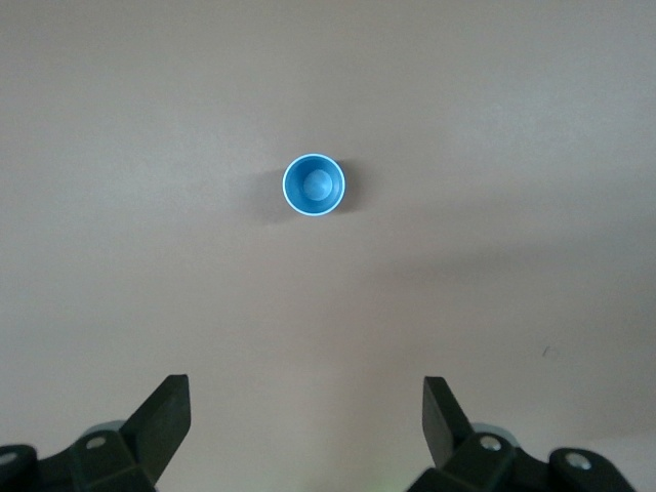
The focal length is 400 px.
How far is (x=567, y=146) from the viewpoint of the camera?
23.48 inches

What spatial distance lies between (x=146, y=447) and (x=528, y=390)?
69.5 cm

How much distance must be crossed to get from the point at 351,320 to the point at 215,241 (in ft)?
0.814

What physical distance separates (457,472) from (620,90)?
69.5 cm

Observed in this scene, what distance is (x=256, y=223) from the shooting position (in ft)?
2.016

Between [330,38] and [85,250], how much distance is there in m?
0.494

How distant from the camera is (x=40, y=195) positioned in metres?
0.604

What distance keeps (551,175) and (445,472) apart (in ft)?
2.047

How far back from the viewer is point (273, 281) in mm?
630

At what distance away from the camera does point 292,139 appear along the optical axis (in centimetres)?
59.3

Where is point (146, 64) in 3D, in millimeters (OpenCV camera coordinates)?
(-269, -271, 573)

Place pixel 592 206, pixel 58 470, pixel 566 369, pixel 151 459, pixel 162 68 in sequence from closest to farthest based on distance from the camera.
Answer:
pixel 58 470 < pixel 151 459 < pixel 162 68 < pixel 592 206 < pixel 566 369

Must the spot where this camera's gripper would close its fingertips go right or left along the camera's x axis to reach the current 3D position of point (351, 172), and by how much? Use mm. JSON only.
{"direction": "right", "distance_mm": 40}

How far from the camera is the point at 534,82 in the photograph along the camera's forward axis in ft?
1.904

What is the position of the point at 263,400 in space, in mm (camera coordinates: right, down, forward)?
(-113, 252, 666)

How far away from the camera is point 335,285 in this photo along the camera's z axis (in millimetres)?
633

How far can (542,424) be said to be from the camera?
67.8 centimetres

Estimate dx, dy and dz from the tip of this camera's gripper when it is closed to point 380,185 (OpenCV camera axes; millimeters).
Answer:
(86, -162, 441)

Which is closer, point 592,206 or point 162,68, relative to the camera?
point 162,68

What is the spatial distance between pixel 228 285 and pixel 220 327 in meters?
0.072

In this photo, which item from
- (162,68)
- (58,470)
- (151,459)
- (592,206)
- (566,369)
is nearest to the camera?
(58,470)

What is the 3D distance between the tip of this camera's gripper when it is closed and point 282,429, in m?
0.572

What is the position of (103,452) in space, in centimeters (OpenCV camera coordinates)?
(-5.8, 5.2, 10.1)

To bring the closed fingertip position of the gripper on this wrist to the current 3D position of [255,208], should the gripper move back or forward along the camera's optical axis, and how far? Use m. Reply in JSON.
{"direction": "forward", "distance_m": 0.446}

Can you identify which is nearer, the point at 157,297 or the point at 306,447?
the point at 157,297

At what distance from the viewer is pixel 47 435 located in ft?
2.215
